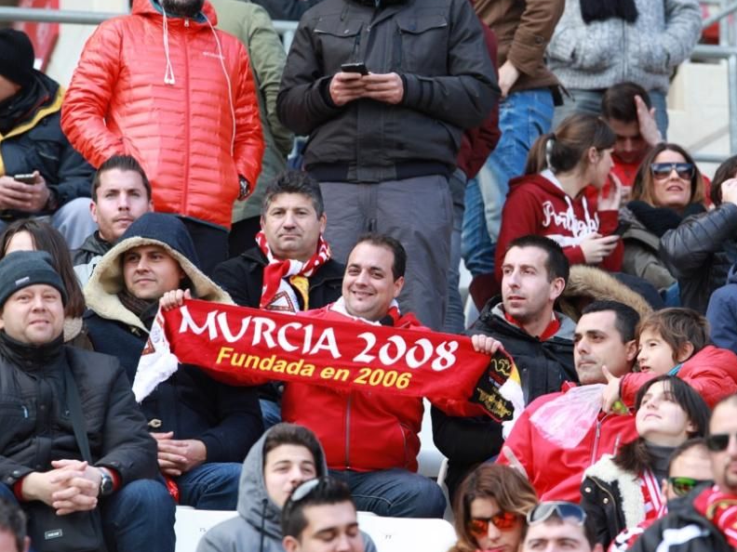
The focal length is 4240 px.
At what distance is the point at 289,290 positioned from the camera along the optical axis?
63.7 feet

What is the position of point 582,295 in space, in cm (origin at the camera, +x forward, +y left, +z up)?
(2051, -103, -10)

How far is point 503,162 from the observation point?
24.1 m

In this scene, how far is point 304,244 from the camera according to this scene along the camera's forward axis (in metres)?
19.5

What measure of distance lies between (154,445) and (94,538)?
81cm

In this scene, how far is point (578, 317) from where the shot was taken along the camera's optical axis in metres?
20.5

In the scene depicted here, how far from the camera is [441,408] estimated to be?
730 inches

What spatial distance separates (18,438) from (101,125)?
5179 millimetres

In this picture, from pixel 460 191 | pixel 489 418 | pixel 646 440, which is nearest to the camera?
pixel 646 440

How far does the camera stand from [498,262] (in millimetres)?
21995

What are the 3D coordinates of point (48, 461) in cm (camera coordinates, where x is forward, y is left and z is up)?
(1597, 120, -70)

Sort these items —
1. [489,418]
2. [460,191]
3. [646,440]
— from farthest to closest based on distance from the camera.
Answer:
[460,191]
[489,418]
[646,440]

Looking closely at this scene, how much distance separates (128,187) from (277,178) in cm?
70

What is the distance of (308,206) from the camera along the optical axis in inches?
768

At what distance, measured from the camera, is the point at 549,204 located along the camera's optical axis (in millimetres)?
22460

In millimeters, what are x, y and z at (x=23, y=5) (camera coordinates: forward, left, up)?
(35927, 2922, 2299)

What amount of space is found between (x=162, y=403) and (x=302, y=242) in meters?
1.67

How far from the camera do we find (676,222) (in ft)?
75.0

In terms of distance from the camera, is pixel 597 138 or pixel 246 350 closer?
pixel 246 350

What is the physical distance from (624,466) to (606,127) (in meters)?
7.25

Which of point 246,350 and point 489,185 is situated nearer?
point 246,350

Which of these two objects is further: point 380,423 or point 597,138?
point 597,138

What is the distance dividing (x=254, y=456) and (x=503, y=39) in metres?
9.29
